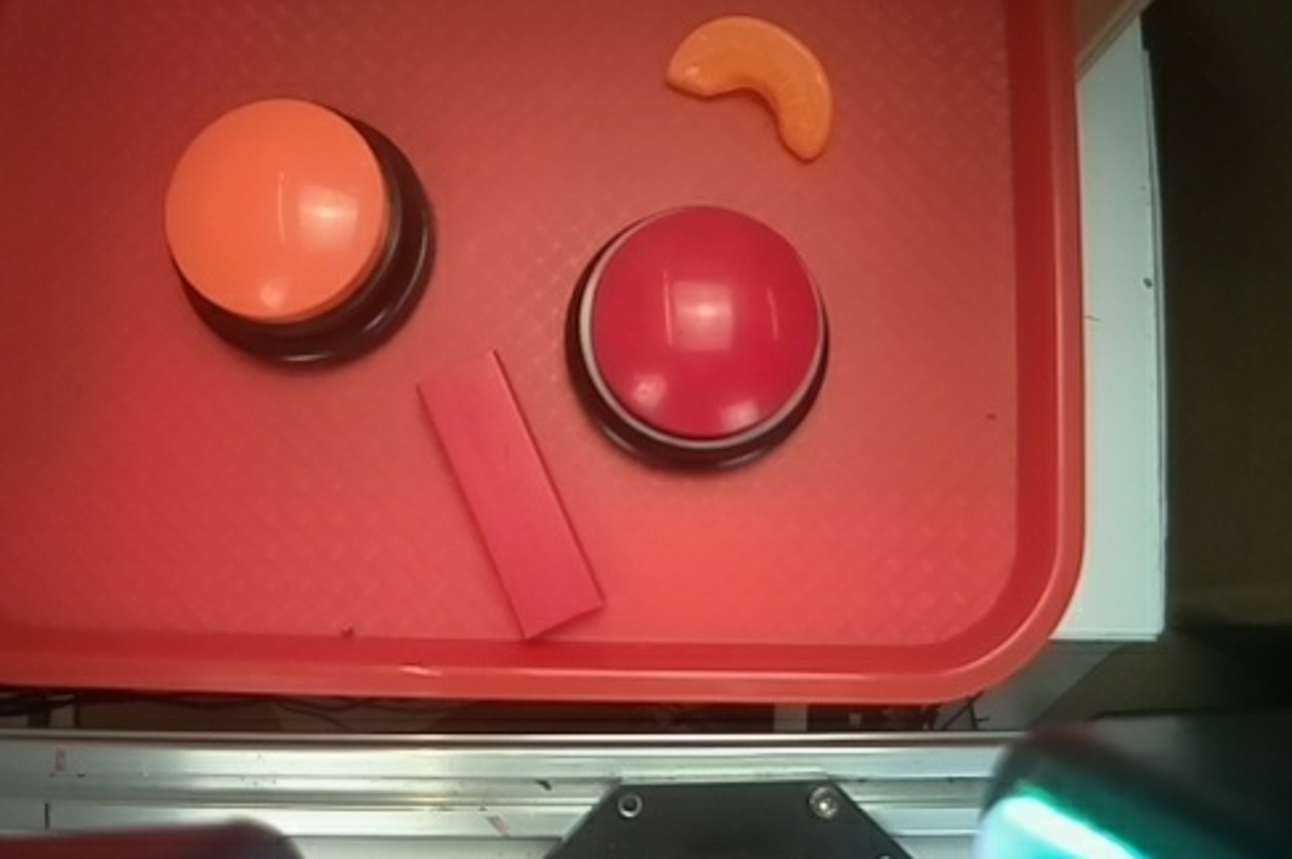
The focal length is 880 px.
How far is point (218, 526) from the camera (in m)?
0.290
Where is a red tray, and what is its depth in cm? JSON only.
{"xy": [1022, 311], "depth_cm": 30.0}
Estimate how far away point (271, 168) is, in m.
0.256
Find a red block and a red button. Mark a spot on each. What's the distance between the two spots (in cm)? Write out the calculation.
Red block: pixel (508, 494), depth ≈ 28.2 cm
Red button: pixel (701, 330), depth ≈ 26.2 cm
Offset in the image plane ≈ 7.8 cm
Depth offset = 28.2 - 26.2 = 2.0 cm
Distance = sqrt(offset in the image plane^2 + depth offset^2) = sqrt(7.8^2 + 2.0^2) = 8.1 cm
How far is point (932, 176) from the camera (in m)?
0.301
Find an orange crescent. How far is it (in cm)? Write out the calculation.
Position in the image: (757, 72)
Edges: (689, 35), (832, 116)
Apparent size = sqrt((832 - 689)^2 + (116 - 35)^2) = 164 px
Physical size ≈ 5.5 cm
Depth = focal length * physical size / apparent size = 880 * 5.5 / 164 = 29.5 cm
